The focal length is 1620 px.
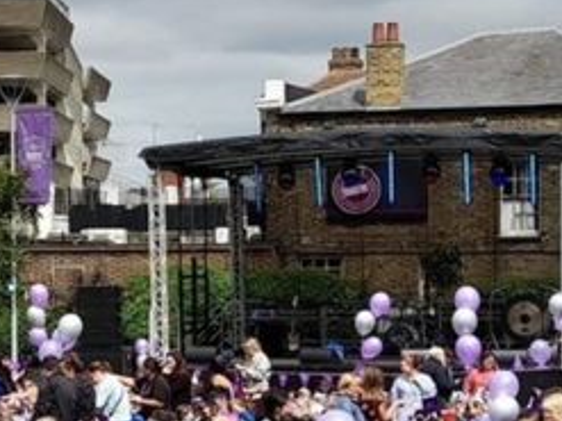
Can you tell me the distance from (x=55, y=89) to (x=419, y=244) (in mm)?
31320

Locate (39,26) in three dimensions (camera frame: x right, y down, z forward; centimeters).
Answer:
(-964, -738, 6446)

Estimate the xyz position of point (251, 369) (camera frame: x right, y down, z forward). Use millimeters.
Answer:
(-368, 1968, 20035)

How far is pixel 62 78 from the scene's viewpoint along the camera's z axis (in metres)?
67.1

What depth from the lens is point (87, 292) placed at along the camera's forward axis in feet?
82.7

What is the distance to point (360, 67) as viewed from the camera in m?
45.7

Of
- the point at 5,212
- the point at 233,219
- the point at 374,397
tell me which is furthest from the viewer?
the point at 5,212

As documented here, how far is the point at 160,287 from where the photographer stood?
2812cm

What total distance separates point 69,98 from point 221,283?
103 ft

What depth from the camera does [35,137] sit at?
112 feet

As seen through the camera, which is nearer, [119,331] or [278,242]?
[119,331]

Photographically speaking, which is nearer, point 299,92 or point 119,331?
point 119,331

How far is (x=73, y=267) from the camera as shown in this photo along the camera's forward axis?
155 feet

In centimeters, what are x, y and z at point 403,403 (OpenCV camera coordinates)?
(125, 197, 1666)

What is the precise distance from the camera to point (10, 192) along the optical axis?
127ft

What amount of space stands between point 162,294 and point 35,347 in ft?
11.1

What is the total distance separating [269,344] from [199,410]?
19.6 metres

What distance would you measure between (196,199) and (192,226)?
2.13 metres

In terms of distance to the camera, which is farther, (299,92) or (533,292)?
(299,92)

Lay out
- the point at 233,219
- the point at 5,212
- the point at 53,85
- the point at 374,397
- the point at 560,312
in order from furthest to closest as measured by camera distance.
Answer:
the point at 53,85 > the point at 5,212 > the point at 233,219 > the point at 560,312 > the point at 374,397

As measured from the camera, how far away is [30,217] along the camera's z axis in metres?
41.5

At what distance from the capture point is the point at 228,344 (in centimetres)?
3232

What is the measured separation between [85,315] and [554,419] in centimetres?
1353
